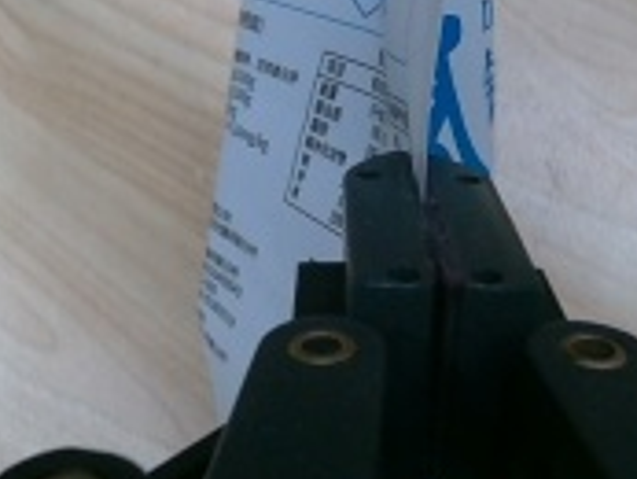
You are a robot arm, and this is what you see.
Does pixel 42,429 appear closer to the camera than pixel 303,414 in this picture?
No.
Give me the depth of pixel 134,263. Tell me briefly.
It's 225mm away.
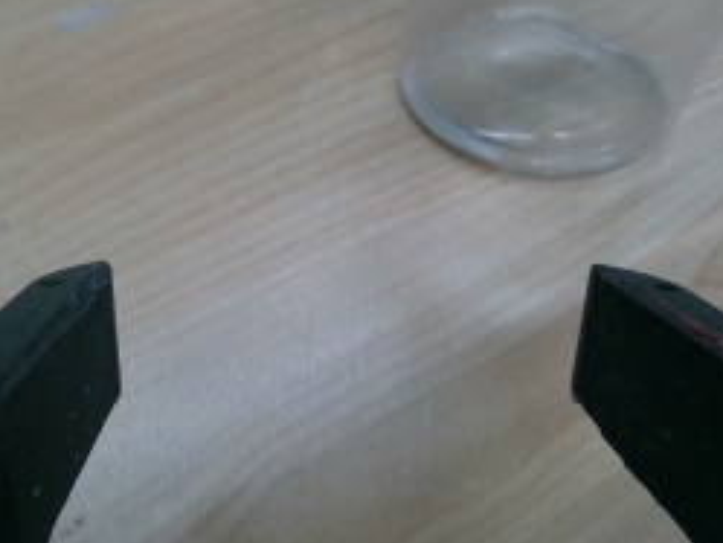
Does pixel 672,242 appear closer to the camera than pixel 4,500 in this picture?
No.
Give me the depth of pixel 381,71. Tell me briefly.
It's 197mm away.
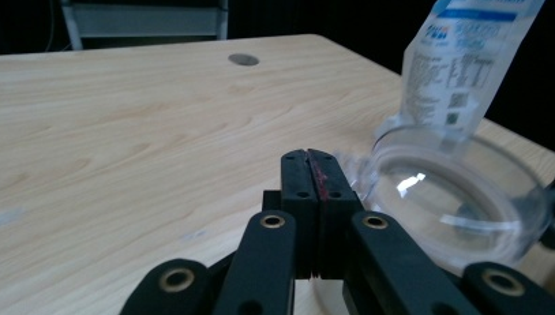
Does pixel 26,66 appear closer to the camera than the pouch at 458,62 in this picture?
No.
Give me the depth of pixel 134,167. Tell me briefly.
It's 251mm away.
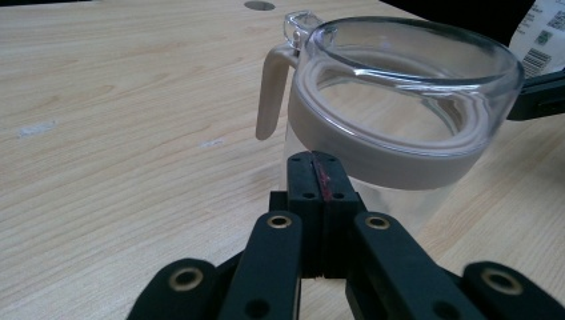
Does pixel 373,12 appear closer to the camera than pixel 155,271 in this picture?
No.
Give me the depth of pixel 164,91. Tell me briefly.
It's 263mm away.
